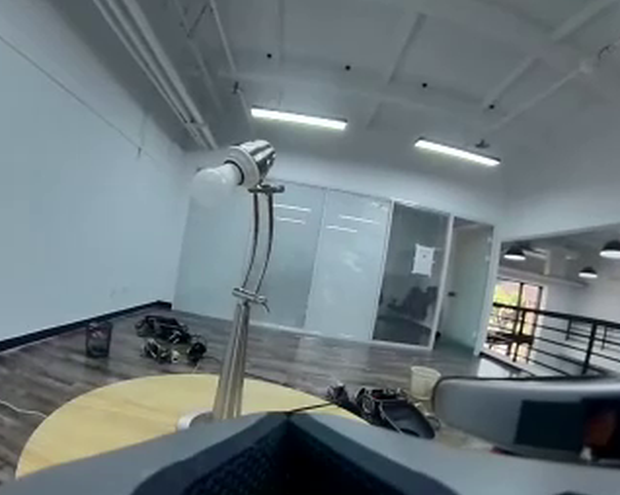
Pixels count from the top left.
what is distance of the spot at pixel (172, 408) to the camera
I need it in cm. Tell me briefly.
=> Around 48 cm.
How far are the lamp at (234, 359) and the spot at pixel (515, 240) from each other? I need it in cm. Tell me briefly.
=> I'd say 568 cm.
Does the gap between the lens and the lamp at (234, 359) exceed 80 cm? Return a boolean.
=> false
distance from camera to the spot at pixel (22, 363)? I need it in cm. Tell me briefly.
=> Roughly 145 cm.
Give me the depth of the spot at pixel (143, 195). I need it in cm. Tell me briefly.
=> 354 cm, roughly.
